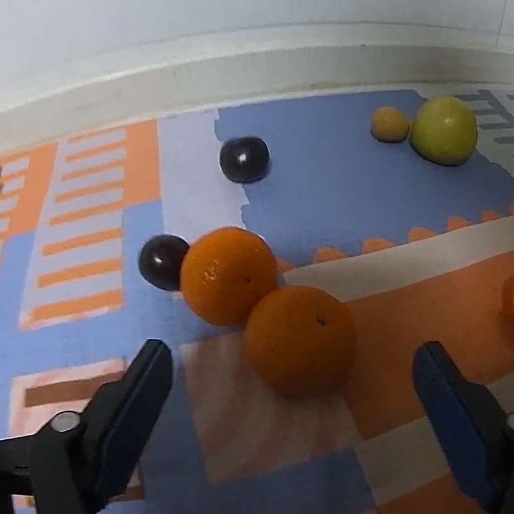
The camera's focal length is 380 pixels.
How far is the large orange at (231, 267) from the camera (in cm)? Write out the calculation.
Physical span ~ 3.9 cm
Endpoints: (193, 310), (259, 237)
Span in pixels = sqrt((259 - 193)**2 + (310 - 237)**2) = 98 px
Depth = focal length * physical span / span in pixels = 380 * 3.9 / 98 = 15.1 cm
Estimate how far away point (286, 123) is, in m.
0.29
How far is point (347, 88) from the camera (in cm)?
34.5
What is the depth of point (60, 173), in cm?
24.8
